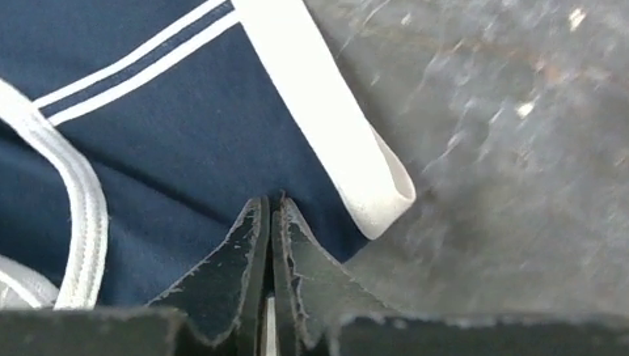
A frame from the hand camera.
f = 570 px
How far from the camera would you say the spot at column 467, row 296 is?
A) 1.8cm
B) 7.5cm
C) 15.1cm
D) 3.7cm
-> C
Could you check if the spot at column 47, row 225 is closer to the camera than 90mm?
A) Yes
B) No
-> B
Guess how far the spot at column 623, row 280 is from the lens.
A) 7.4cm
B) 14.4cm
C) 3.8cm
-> B
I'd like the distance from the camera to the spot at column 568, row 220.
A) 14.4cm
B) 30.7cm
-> A
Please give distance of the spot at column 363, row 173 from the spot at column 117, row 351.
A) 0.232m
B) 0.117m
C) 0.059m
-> B
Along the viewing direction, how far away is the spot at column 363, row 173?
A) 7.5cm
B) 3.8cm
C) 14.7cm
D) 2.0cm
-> C
